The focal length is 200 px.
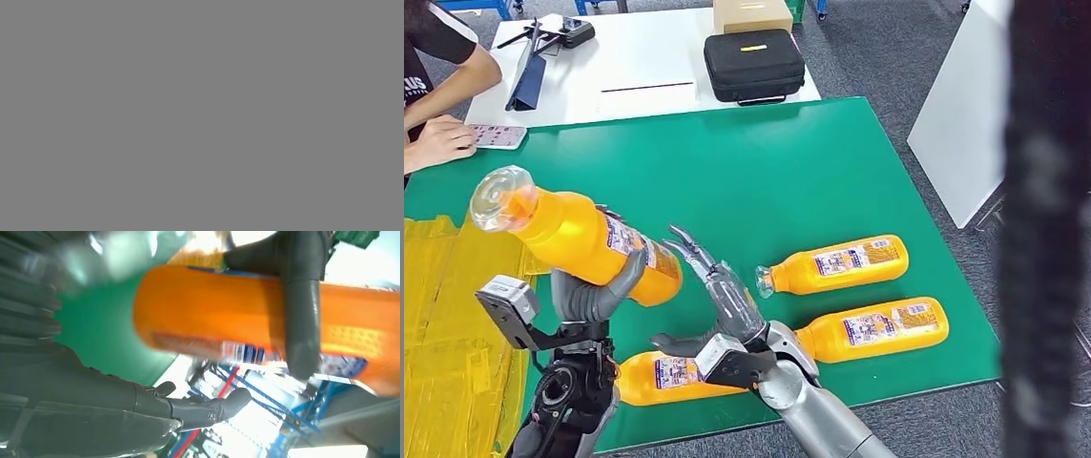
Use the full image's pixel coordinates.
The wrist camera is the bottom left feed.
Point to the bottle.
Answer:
(226, 311)

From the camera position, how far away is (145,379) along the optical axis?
0.760 meters

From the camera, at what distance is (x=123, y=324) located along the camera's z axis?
1.604ft
